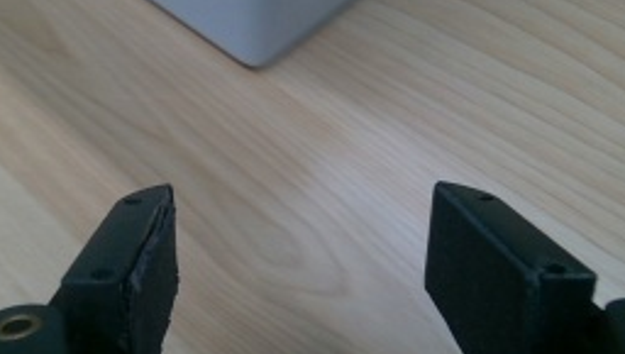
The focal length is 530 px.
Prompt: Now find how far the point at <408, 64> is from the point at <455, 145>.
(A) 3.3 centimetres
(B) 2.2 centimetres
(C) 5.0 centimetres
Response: A

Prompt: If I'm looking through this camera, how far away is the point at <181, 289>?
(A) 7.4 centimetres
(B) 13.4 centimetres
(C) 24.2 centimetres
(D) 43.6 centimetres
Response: B

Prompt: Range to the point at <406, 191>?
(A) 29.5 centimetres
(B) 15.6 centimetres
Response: B

